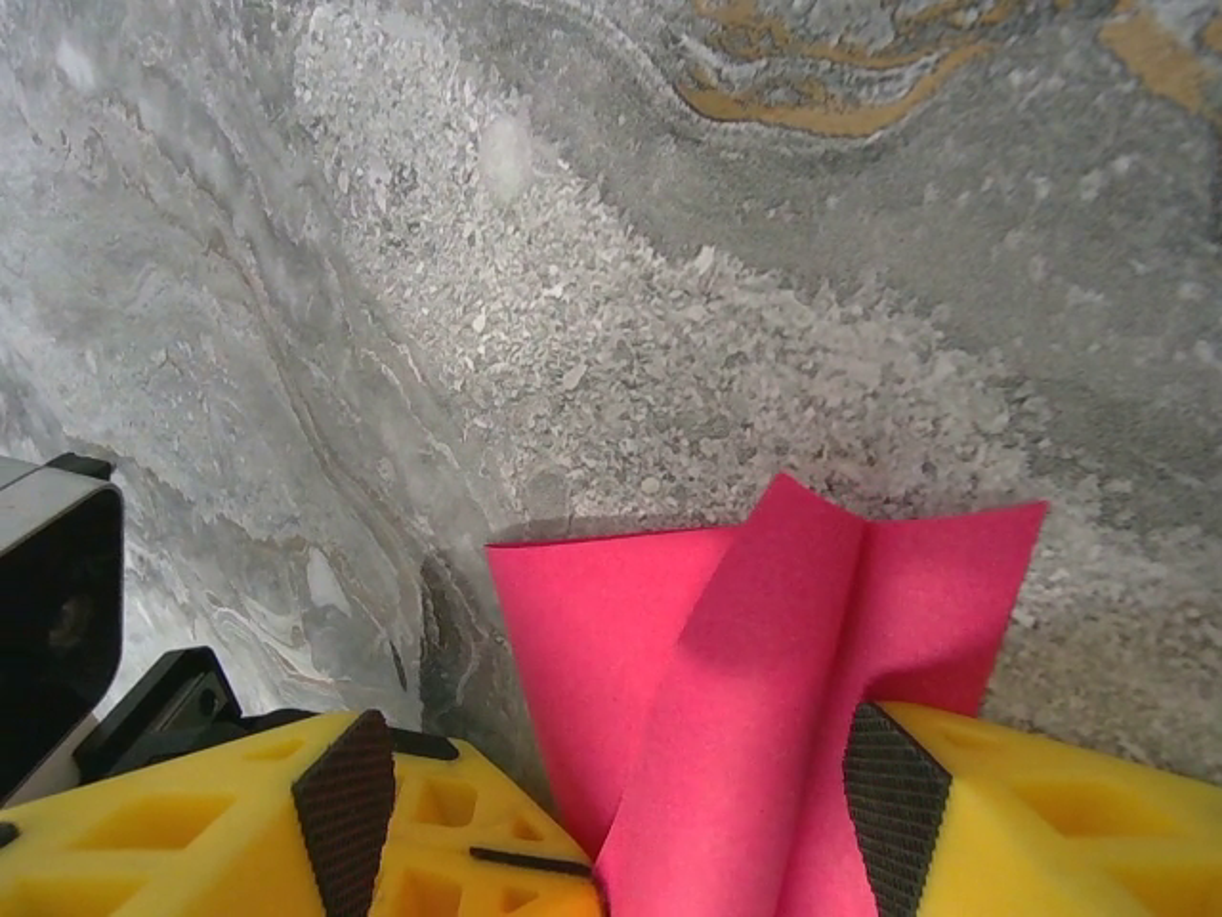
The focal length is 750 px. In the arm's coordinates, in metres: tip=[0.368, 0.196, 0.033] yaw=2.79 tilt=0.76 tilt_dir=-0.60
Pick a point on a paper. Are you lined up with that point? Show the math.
Paper: pixel (697, 663)
Spot straight below the gripper: (690, 694)
Error right in the picture ≈ 0.001 m
Error up in the picture ≈ 0.004 m
Picture right, in the arm's axes = (cos(yaw), sin(yaw)) = (cos(2.79), sin(2.79)) = (-0.939, 0.344)
Picture up, in the arm's axes = (-sin(yaw), cos(yaw)) = (-0.344, -0.939)
Move = error right × picture right + error up × picture up = 0.001 × (-0.939, 0.344) + 0.004 × (-0.344, -0.939) = (-0.002, -0.003) m
Target = tip + move = (0.368, 0.196) + (-0.002, -0.003) = (0.366, 0.193) m
Length of the move = √((-0.002)² + (-0.003)²) = 0.004 m
Lined up (within 0.02 m)? 0.004 < 0.02, so yes
